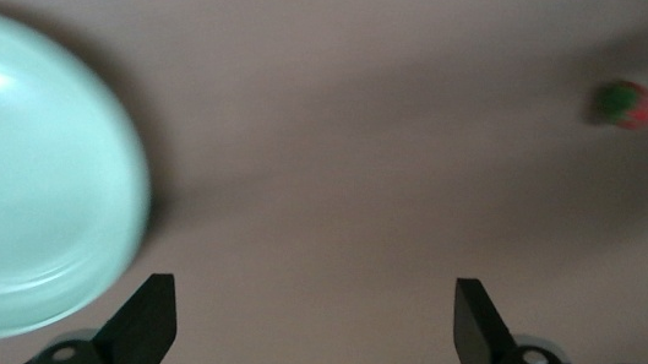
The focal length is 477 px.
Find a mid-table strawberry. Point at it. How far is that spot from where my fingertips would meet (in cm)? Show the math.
Where the fingertips would meet: at (315, 304), depth: about 16.4 cm
Mid-table strawberry: at (628, 104), depth: about 31.8 cm
Ahead = object depth - fingertip depth = 31.8 - 16.4 = 15.4 cm
Right of the fingertips: about 20.0 cm
Down from the fingertips: about -7.6 cm
Straight-line distance = sqrt(ahead^2 + right^2 + down^2) = sqrt(15.4^2 + 20.0^2 + (-7.6)^2) = 26.4 cm
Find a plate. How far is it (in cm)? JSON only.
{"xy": [23, 194], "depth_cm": 28.3}
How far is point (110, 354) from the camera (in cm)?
11.3
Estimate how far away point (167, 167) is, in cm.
29.6
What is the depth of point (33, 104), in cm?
26.7
